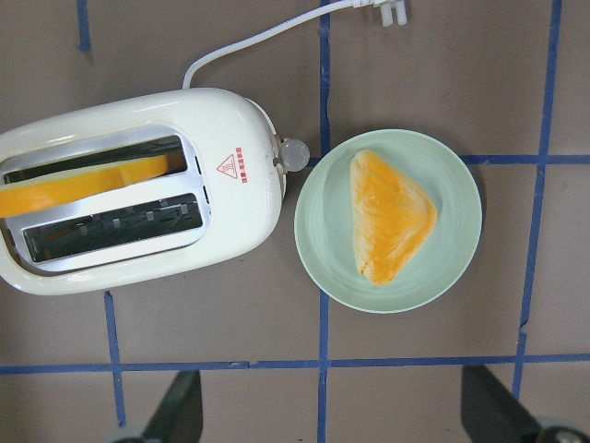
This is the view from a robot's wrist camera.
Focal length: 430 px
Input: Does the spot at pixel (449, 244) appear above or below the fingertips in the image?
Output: above
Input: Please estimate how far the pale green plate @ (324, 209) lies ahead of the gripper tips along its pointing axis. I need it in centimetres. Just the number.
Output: 30.5
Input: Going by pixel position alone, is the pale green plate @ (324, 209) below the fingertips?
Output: no
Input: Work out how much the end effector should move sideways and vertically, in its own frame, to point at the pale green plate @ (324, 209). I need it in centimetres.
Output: right 1.7 and up 4.3
